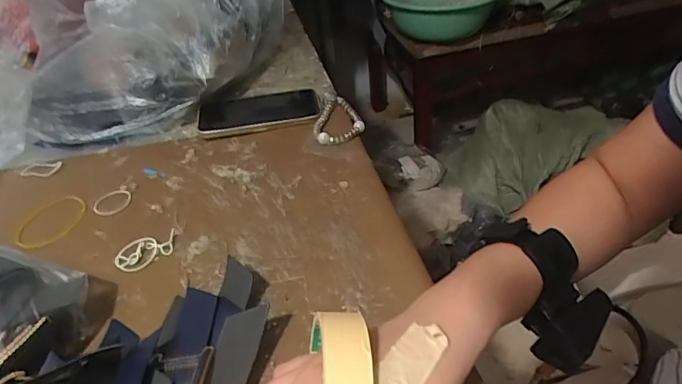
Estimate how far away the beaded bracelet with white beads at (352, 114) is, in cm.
59.1
